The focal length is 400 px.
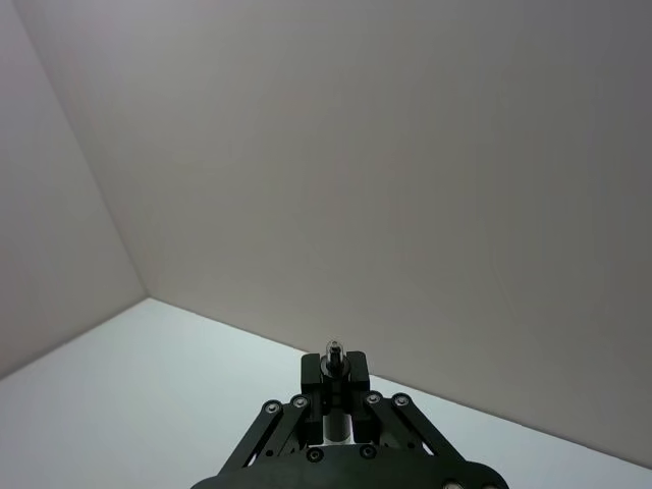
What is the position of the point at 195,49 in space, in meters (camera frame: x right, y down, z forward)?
(-0.155, -0.235, 0.479)

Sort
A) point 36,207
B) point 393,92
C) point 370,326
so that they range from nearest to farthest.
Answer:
1. point 393,92
2. point 370,326
3. point 36,207

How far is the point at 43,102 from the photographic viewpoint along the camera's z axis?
73.1 centimetres

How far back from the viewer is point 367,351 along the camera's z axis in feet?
1.78

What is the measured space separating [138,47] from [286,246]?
0.34m

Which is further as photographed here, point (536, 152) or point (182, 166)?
point (182, 166)

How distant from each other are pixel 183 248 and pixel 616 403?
2.177 ft

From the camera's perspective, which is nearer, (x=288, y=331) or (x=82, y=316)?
(x=288, y=331)

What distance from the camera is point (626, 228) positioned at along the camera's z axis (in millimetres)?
286

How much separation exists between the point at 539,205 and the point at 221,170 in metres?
0.40

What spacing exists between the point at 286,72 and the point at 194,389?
487mm

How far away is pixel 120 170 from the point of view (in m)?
0.76

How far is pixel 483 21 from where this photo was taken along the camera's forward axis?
283mm

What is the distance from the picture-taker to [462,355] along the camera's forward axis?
438 millimetres

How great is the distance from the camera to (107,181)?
0.83 m

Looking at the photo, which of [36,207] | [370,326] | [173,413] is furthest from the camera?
[36,207]

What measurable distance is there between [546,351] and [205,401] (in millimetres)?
464

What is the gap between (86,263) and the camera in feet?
2.72

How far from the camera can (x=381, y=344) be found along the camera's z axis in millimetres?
516

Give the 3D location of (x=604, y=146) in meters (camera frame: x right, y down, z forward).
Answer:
(0.192, -0.068, 0.272)

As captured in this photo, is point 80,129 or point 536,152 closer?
point 536,152

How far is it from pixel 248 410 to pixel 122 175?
0.51 metres

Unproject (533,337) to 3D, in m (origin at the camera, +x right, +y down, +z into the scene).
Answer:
(0.196, 0.087, 0.373)
